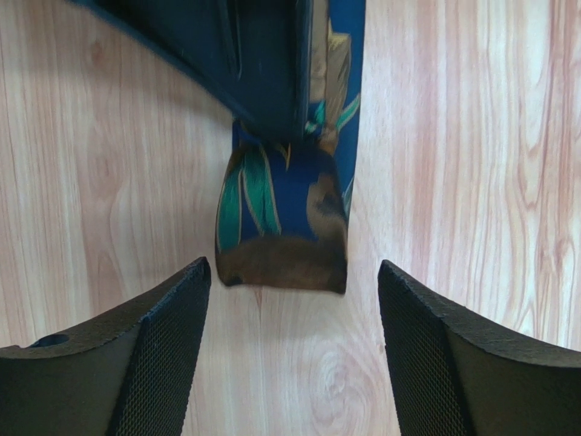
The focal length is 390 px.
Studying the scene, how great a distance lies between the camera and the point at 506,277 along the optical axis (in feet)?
0.597

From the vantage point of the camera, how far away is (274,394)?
18.2cm

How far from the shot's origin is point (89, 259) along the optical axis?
0.554 feet

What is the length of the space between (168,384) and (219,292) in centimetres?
7.4

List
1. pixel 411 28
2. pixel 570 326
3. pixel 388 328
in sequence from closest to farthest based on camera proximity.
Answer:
1. pixel 388 328
2. pixel 411 28
3. pixel 570 326

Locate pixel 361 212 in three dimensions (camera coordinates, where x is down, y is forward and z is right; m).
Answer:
(-0.002, 0.174, 0.032)

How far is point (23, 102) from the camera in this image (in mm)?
160

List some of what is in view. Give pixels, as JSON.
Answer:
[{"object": "tie", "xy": [285, 227]}]

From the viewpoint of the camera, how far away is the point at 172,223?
0.555 feet

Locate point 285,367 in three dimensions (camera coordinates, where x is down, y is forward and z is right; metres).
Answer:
(0.069, 0.180, -0.002)

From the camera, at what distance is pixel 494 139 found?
0.174 metres

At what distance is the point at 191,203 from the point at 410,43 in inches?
4.54

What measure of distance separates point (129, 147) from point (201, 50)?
63mm

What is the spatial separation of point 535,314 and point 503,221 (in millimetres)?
49

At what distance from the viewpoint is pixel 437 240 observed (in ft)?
0.583

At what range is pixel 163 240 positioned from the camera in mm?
170

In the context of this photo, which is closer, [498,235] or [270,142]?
[270,142]

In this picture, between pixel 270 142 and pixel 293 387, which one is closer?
pixel 270 142
